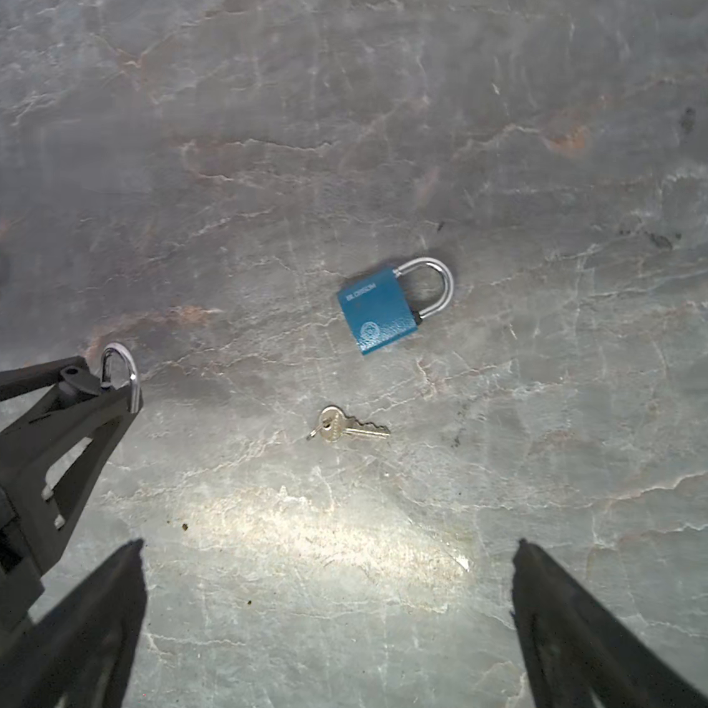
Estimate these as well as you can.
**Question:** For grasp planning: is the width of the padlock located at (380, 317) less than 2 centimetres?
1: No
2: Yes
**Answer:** 1

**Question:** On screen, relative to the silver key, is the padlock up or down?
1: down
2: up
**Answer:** 2

